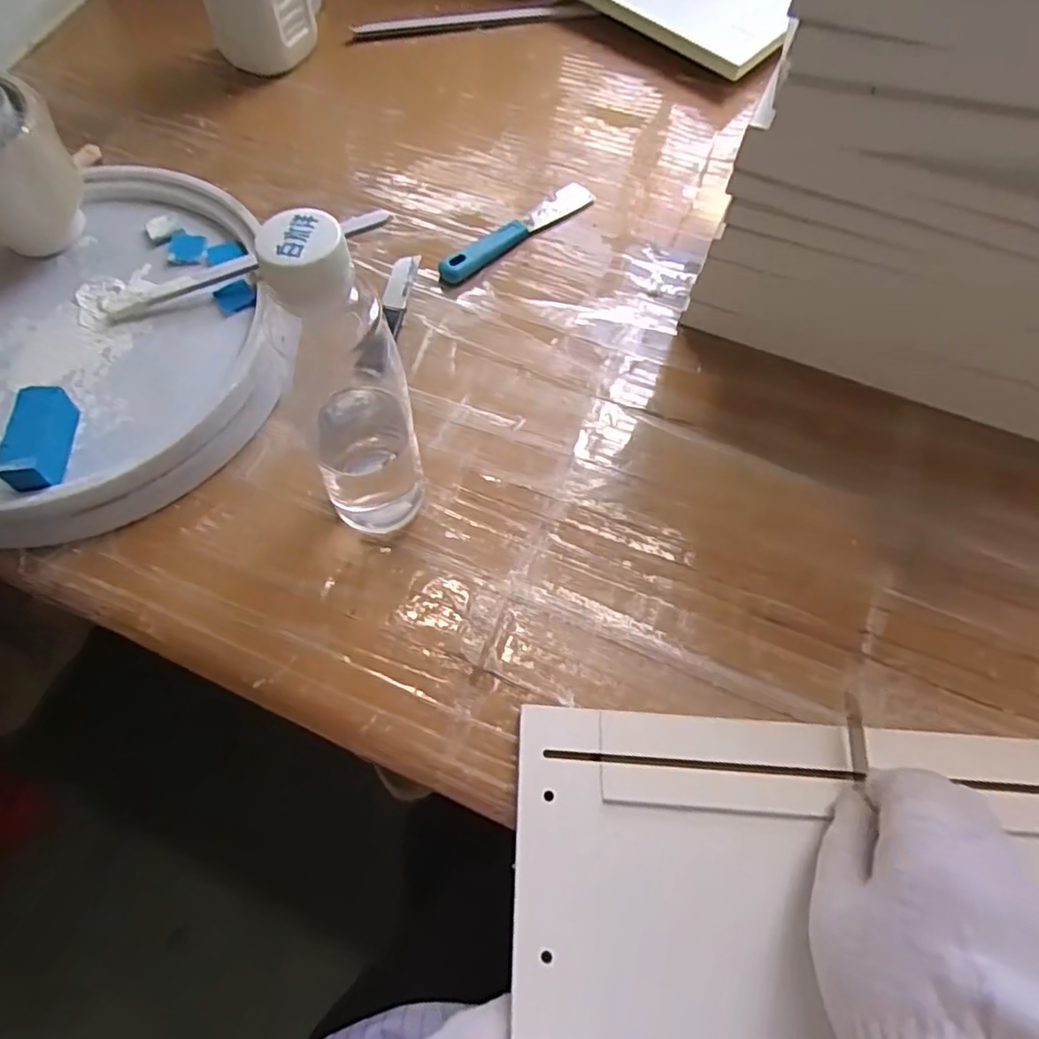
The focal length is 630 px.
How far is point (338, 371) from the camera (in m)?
0.278
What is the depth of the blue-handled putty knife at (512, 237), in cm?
47.4
